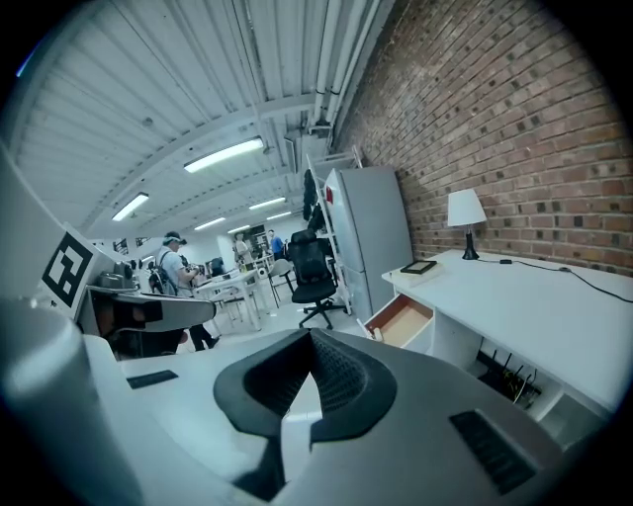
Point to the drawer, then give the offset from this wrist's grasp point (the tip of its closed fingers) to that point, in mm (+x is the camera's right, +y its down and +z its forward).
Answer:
(403, 321), offset (500, 321, 617)

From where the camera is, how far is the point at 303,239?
2.01 m

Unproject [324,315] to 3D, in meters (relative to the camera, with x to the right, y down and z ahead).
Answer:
(0.124, 0.719, 1.685)

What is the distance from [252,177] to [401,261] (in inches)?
140.08

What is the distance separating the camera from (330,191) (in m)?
1.27

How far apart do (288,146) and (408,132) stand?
1938mm

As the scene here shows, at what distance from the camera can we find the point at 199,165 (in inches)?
65.89

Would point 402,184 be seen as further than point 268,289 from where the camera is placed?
No

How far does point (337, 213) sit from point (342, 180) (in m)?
0.31

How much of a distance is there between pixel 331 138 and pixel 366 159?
0.91 m

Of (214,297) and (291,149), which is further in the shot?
(291,149)

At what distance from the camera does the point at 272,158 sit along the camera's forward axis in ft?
9.12

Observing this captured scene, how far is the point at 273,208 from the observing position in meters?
4.33

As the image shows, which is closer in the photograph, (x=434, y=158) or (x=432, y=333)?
(x=432, y=333)

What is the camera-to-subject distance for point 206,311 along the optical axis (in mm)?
145

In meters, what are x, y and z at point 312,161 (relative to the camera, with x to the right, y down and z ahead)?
(-0.026, -1.064, 1.554)

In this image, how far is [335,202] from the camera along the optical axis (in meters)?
1.27

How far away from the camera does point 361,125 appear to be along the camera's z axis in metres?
1.36
